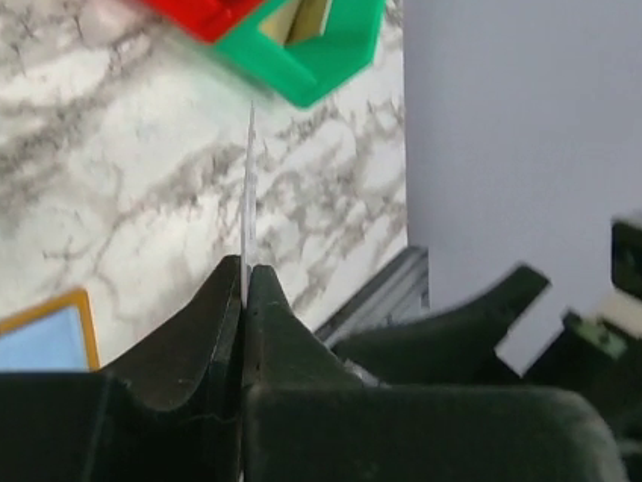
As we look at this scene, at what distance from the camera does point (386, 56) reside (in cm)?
63.7

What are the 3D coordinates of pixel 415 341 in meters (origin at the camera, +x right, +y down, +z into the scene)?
(0.049, 0.052, 0.317)

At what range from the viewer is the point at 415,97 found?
2.352ft

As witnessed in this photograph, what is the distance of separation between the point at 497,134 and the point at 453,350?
428 mm

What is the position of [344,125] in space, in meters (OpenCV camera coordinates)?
(0.023, -0.114, 0.583)

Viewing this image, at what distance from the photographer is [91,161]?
13.26 inches

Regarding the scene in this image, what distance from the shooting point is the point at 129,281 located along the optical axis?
37.8cm

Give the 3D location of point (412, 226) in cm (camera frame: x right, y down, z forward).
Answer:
(11.9, -2.0, 79.6)

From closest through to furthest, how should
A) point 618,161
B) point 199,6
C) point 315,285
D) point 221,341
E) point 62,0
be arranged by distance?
1. point 221,341
2. point 62,0
3. point 199,6
4. point 315,285
5. point 618,161

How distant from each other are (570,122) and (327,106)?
27.6cm

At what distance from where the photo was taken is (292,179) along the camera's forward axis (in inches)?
20.56

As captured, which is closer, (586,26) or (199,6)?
(199,6)

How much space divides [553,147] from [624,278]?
15.06 inches

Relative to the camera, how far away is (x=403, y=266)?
772 mm

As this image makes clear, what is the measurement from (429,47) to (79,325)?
512mm

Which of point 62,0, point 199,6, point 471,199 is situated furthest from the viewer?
point 471,199

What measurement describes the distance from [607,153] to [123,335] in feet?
1.72

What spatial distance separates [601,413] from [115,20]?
12.60 inches

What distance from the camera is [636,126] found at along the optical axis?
61.7 centimetres

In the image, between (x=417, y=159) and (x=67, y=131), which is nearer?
(x=67, y=131)

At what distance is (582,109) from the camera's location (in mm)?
636

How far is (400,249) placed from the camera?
754 millimetres

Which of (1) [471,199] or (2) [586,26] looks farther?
(1) [471,199]
